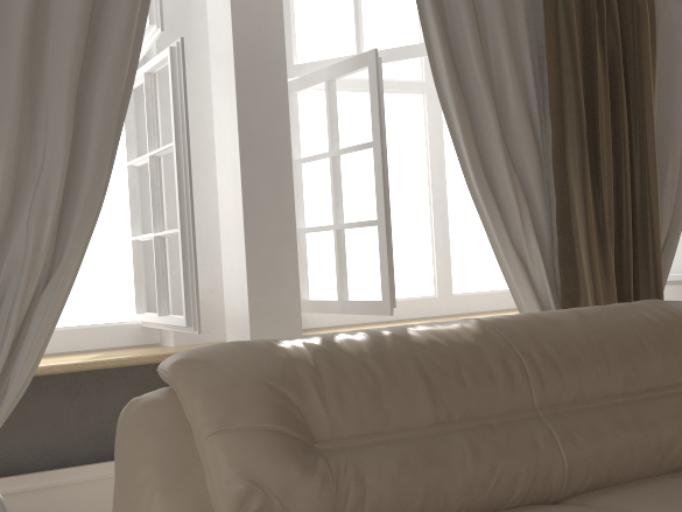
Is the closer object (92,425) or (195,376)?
(195,376)

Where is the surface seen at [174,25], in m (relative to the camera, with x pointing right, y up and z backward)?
(-0.61, 0.84, -3.78)

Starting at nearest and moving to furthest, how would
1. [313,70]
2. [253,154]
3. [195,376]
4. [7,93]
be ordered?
1. [195,376]
2. [7,93]
3. [253,154]
4. [313,70]

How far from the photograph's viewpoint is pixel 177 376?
239cm

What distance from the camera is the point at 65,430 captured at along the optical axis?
3.54 meters

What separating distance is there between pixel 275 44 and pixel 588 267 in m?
1.33

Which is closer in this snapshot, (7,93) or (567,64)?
(7,93)

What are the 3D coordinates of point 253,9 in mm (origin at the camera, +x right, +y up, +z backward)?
(-300, 843, -3543)

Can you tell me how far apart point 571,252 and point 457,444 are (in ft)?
4.62

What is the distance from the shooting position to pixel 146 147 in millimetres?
3830

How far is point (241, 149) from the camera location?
138 inches

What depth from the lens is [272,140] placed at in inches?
140

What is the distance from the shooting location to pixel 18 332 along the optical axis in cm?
279

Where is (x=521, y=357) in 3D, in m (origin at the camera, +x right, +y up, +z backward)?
(0.47, -0.26, -2.70)

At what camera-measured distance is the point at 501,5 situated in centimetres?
361

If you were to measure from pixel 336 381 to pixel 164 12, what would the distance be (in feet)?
6.24

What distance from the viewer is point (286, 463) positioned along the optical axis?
2211 millimetres

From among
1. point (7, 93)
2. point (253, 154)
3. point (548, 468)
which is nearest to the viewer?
point (548, 468)

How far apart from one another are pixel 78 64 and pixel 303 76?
4.20 feet

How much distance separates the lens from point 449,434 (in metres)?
2.48

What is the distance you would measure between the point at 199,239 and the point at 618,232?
155 cm

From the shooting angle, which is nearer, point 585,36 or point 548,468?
point 548,468

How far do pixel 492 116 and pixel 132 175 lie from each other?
51.5 inches
